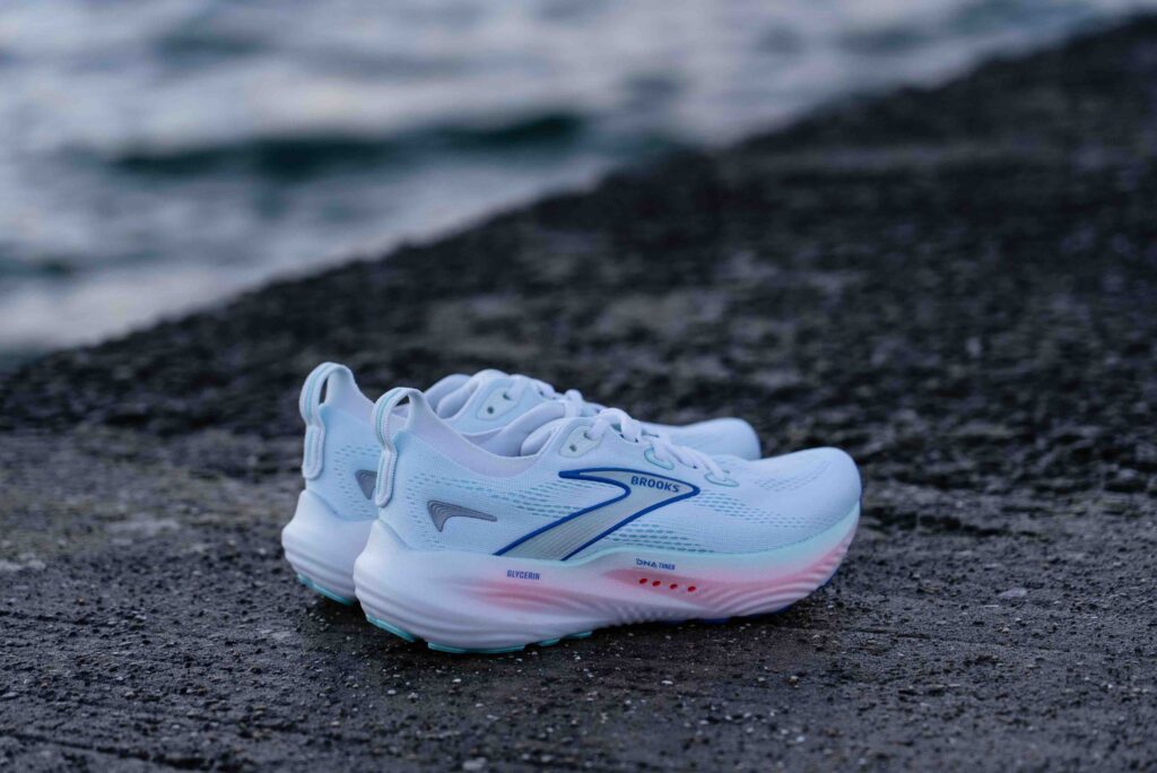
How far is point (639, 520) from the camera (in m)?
1.667
